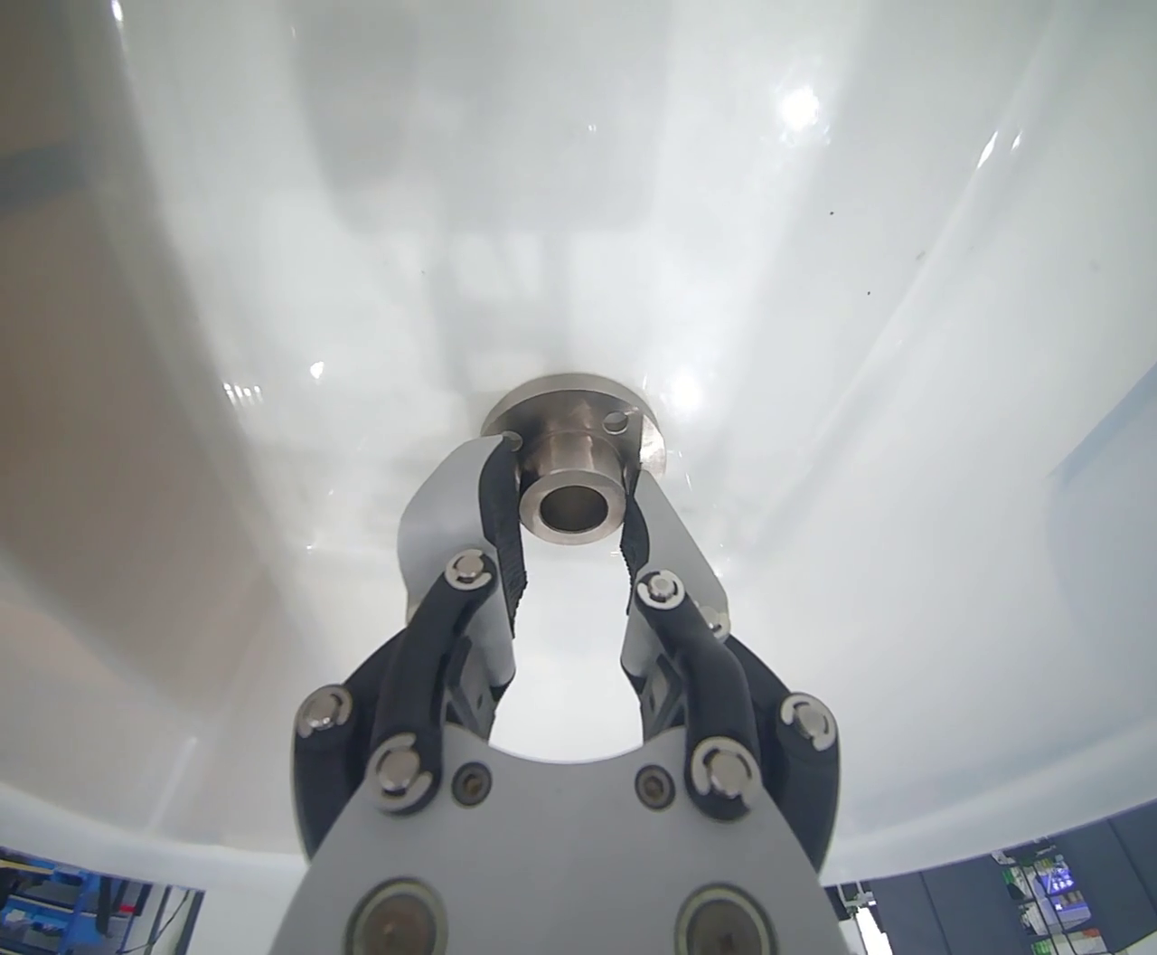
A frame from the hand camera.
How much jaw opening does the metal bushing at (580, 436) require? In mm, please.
Close to 41 millimetres.
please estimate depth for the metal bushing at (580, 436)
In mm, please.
It's about 121 millimetres away.
